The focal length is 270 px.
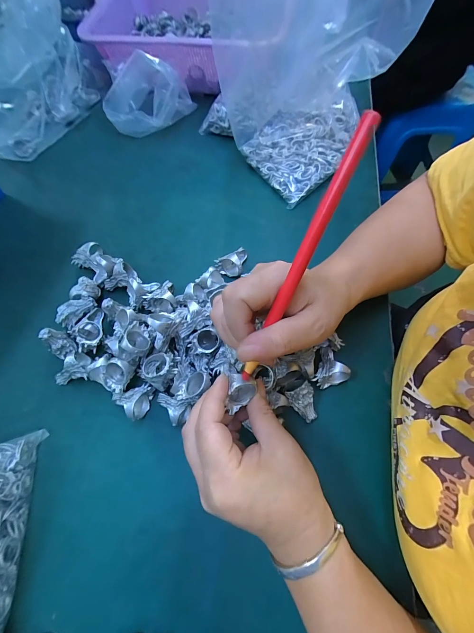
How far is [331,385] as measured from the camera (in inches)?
10.08

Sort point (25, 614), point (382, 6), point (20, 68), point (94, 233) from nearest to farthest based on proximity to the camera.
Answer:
point (25, 614)
point (382, 6)
point (94, 233)
point (20, 68)

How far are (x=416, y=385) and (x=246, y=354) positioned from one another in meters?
0.14

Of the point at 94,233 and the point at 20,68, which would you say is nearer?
the point at 94,233

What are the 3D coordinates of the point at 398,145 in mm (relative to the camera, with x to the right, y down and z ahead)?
(500, -524, 810)

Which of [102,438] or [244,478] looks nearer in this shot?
[244,478]

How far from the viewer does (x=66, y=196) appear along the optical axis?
391mm

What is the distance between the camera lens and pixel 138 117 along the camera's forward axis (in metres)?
0.40

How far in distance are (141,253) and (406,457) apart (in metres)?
0.34

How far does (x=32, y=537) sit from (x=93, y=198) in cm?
38.9

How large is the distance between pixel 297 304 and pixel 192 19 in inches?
24.83

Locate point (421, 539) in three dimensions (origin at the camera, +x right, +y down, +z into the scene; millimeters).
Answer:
(112, 135, 157)

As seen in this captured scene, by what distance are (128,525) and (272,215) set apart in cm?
36.2

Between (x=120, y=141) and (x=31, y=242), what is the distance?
209 mm

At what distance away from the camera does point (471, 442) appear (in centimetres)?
15.7

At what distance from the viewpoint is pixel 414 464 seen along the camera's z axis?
178 millimetres

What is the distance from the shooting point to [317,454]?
23.8 cm

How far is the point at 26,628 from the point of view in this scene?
0.680 ft

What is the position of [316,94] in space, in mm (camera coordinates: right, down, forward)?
(100, -274, 330)

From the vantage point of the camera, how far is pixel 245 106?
37.6cm

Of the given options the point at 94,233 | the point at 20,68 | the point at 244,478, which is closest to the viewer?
the point at 244,478

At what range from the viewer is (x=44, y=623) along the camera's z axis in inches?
8.20

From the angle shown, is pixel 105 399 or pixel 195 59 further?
pixel 195 59
